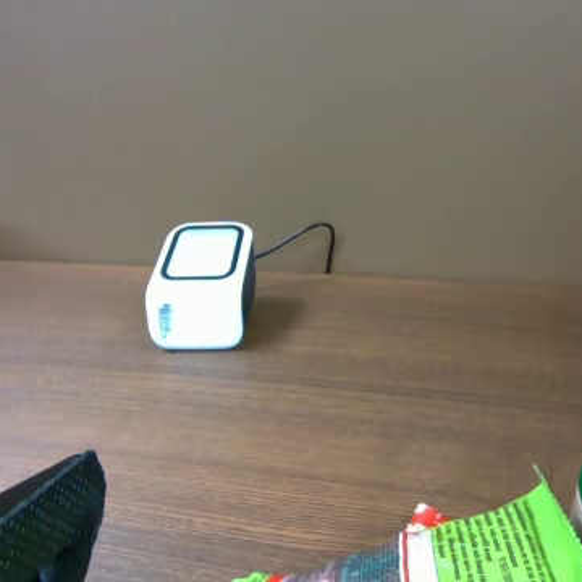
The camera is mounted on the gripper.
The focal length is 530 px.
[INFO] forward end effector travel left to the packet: 0.094 m
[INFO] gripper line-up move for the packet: Right: 0.070 m / down: 0.129 m
